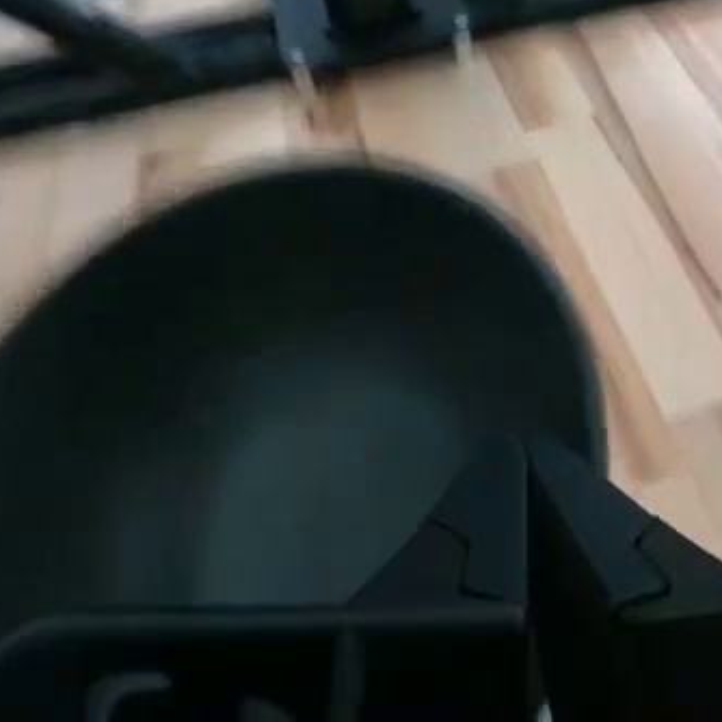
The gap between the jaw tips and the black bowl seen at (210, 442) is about 11 cm.
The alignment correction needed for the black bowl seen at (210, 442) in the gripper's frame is 8 cm to the left and 4 cm down.
